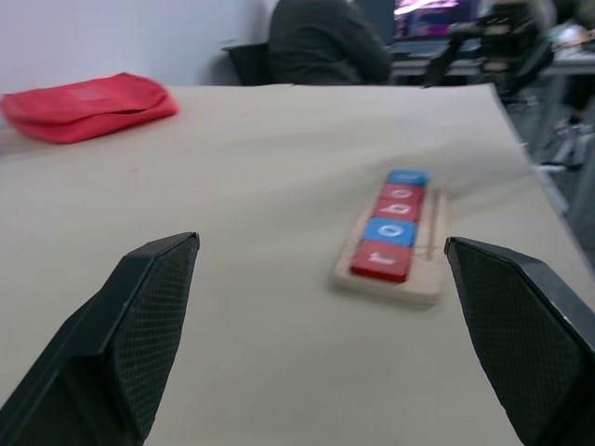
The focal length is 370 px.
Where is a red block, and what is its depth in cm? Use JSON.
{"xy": [376, 260], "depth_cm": 19.8}
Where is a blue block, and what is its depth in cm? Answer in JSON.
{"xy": [381, 229], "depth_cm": 22.4}
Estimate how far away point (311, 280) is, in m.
0.20
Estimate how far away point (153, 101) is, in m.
0.54
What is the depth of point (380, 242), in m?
0.21
